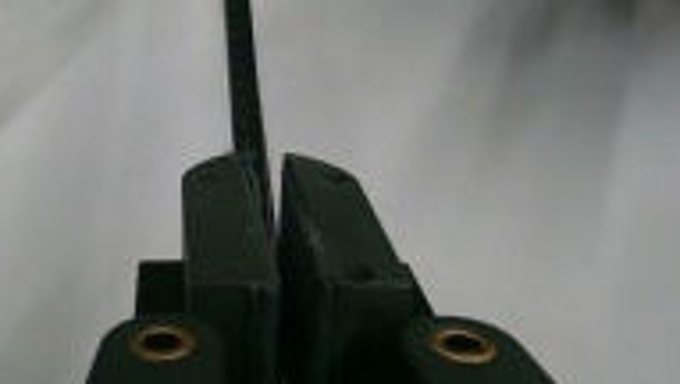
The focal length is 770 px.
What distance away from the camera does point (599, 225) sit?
9.43 inches

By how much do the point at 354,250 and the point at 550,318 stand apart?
5.57 inches

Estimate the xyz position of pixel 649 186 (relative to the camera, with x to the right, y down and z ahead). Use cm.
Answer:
(9.2, -0.2, 25.6)

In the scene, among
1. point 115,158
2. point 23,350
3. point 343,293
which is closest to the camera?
point 343,293

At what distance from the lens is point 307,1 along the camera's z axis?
0.269m

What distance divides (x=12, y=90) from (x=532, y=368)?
0.181 metres

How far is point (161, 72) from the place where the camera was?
0.229m

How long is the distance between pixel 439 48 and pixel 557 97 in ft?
0.136

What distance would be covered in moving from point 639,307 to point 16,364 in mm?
161

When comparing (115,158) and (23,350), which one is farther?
(115,158)

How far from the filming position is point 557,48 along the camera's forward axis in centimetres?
28.9

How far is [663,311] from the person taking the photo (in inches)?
8.88

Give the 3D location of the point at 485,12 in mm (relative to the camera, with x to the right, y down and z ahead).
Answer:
(51, -66, 293)

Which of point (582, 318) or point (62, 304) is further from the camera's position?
point (582, 318)

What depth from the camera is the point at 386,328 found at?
0.260ft

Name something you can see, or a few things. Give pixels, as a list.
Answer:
- thin black chopstick [240,12]

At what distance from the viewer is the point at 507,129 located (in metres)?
0.255

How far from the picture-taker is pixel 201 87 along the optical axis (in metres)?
0.230
